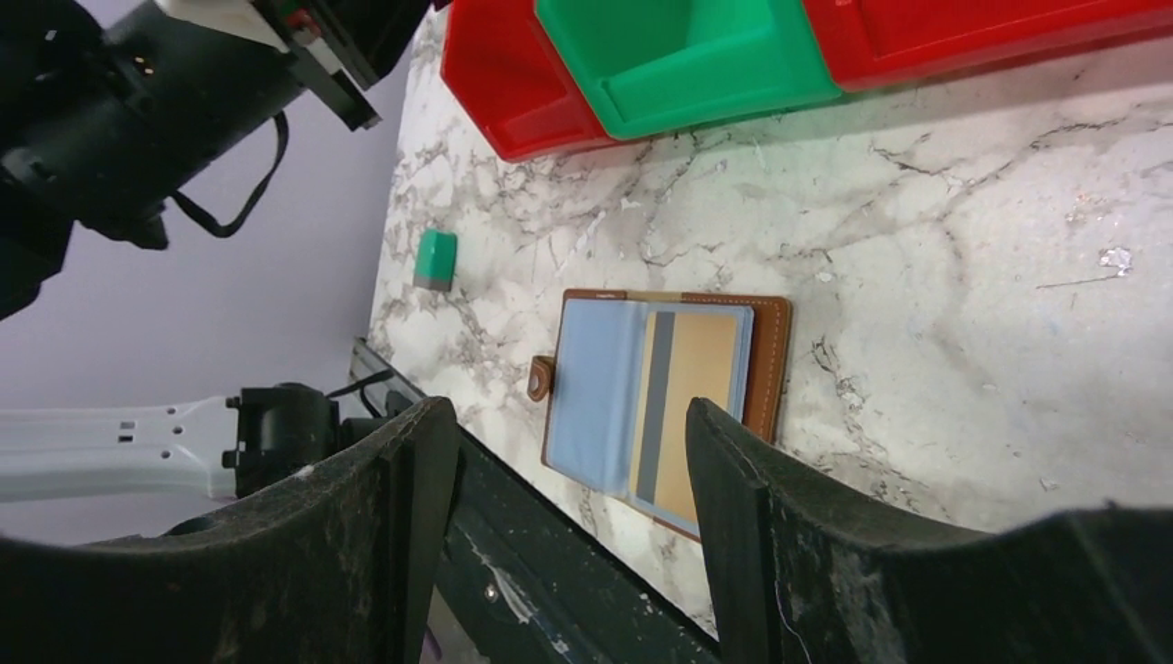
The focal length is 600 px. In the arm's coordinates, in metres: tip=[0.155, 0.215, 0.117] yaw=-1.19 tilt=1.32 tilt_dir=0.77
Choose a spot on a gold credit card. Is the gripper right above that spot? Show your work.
Gold credit card: at (690, 339)
Where the gripper would land: (832, 429)
Gap right in the image ≈ -0.055 m
Gap up in the image ≈ 0.041 m
Image right, in the arm's axes = (cos(yaw), sin(yaw)) = (cos(-1.19), sin(-1.19)) = (0.372, -0.928)
Image up, in the arm's axes = (-sin(yaw), cos(yaw)) = (0.928, 0.372)
Move = gap right × image right + gap up × image up = -0.055 × (0.372, -0.928) + 0.041 × (0.928, 0.372) = (0.018, 0.066) m
Goal = tip + move = (0.155, 0.215) + (0.018, 0.066) = (0.173, 0.281) m
Distance to move = √(0.018² + 0.066²) = 0.068 m
Lined up (within 0.02 m)? 0.068 ≥ 0.02, so no
